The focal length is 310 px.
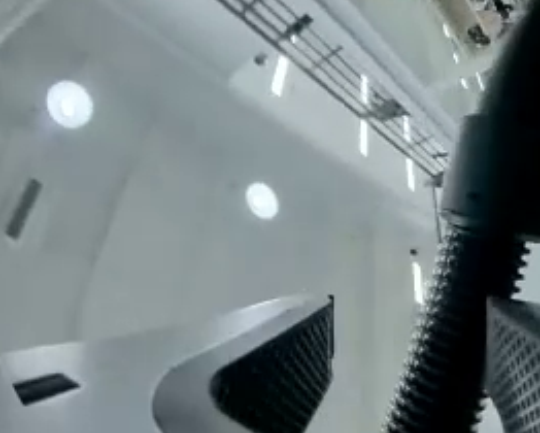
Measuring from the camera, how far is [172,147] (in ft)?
17.522

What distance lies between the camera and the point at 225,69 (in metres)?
4.879

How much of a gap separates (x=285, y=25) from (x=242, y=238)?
3.439 meters

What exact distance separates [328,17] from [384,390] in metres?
7.017

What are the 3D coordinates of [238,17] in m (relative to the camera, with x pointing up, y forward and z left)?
(2.586, 3.867, 0.606)

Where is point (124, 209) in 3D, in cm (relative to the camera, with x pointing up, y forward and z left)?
(5.3, 471.4, 206.8)

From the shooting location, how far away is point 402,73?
150.60 inches

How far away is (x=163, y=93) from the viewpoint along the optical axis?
16.915ft

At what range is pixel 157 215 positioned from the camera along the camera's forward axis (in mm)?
4973

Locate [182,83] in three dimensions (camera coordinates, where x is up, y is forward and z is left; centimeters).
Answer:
(204.7, 504.4, 151.8)

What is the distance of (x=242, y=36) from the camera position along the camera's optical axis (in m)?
4.213

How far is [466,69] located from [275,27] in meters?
2.847

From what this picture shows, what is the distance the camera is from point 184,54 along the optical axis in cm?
474.2

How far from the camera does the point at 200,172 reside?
5.513 m

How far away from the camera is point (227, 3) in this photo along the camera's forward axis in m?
3.727
